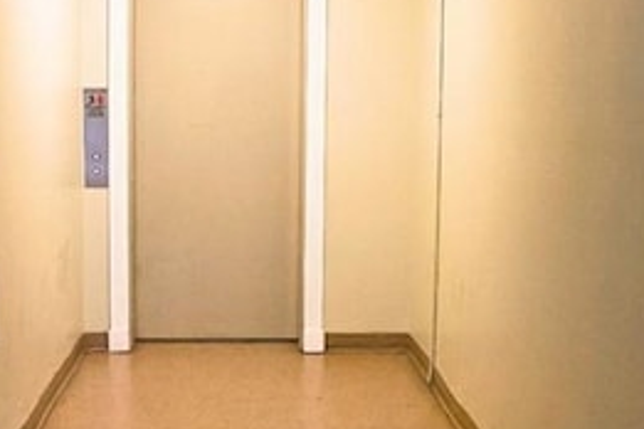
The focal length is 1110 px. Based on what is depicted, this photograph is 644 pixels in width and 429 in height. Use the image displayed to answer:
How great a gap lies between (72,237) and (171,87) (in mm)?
994

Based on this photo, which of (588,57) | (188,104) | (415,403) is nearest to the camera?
(588,57)

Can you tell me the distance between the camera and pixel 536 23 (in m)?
3.32

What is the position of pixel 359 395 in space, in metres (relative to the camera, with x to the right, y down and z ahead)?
(0.16, 0.79, 4.87)

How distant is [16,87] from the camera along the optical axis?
12.3 feet

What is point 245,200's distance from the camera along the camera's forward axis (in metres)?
5.72

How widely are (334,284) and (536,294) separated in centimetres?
245

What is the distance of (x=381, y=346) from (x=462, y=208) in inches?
59.7

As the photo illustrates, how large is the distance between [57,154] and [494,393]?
6.88 ft

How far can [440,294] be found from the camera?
16.0 feet

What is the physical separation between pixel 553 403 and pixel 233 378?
2.27 metres

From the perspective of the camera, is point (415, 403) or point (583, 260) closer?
point (583, 260)

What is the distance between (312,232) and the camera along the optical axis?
5.57 m

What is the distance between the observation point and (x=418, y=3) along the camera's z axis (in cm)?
548

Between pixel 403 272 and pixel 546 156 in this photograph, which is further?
pixel 403 272

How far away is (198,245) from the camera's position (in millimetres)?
5732

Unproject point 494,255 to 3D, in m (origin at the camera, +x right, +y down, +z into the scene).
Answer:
(0.59, 0.14, 3.83)

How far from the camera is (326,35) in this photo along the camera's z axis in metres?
5.47

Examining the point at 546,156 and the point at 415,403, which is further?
the point at 415,403

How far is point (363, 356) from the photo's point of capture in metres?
5.59

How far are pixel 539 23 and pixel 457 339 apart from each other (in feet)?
5.21

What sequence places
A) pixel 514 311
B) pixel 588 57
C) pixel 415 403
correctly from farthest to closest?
pixel 415 403 → pixel 514 311 → pixel 588 57

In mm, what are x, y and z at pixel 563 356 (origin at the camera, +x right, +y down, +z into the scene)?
(637, 376, 2978)
